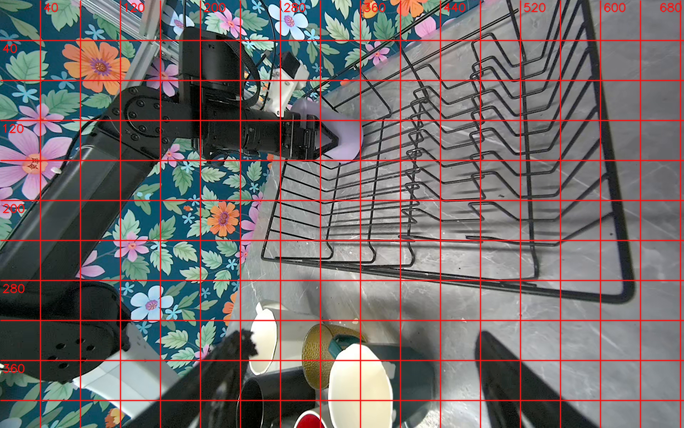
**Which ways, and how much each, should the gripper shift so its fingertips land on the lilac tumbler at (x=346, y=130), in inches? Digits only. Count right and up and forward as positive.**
(-0.7, +0.1, +16.2)

